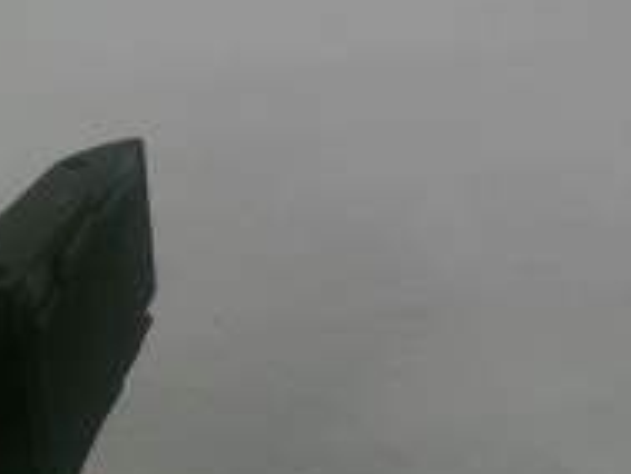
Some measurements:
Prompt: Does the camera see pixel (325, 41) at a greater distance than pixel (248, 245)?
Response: Yes

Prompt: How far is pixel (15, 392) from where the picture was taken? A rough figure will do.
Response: 7cm or so.

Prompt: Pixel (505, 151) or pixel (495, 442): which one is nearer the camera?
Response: pixel (495, 442)

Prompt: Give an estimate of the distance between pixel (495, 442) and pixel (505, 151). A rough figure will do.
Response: Just about 7cm.

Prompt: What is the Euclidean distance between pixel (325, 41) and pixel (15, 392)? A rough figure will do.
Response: Estimated: 13cm.

